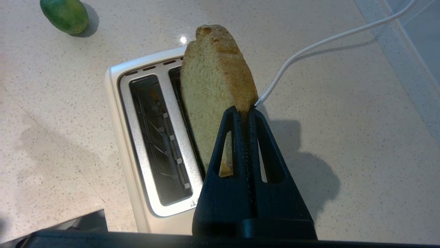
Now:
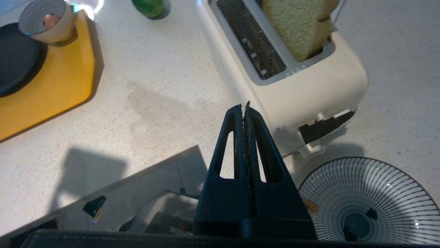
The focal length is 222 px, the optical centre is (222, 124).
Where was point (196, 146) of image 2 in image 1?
[101, 210]
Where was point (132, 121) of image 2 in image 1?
[22, 168]
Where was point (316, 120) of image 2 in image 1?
out of view
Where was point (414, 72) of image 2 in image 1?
[330, 158]
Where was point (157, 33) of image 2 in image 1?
[75, 56]
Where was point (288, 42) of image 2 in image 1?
[200, 160]
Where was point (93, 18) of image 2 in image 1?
out of view
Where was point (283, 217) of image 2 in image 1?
on the gripper
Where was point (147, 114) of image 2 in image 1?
[45, 162]
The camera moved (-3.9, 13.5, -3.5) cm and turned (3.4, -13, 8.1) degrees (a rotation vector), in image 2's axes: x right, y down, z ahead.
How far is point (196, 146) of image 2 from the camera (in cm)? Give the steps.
In image 1: (101, 210)
Lens distortion: small
Corrected for the turn = (101, 210) rotated by (-3.4, 13, -8.1) degrees = (171, 229)
Parallax in y = 229 − 146 = 83 px
Pixels from centre = 229 − 124 = 105 px
Depth = (focal length × move down − pixels from centre × move ahead) ÷ parallax = (222 × 13.5 − 105 × (-3.5)) ÷ 83 = (2997 − (-367.5)) ÷ 83 = 3364.5 ÷ 83 = 40.5 cm
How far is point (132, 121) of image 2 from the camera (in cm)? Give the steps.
In image 1: (22, 168)
Lens distortion: small
Corrected for the turn = (22, 168) rotated by (-3.4, 13, -8.1) degrees = (104, 195)
Parallax in y = 195 − 121 = 74 px
Pixels from centre = 195 − 124 = 71 px
Depth = (focal length × move down − pixels from centre × move ahead) ÷ parallax = (222 × 13.5 − 71 × (-3.5)) ÷ 74 = (2997 − (-248.5)) ÷ 74 = 3245.5 ÷ 74 = 43.9 cm
